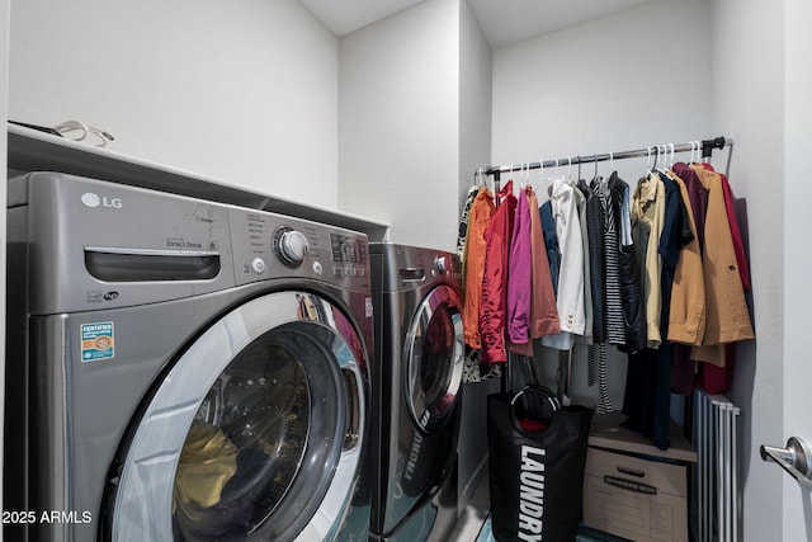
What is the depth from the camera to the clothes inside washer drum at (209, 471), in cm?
64.7
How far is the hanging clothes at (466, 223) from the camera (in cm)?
153.2
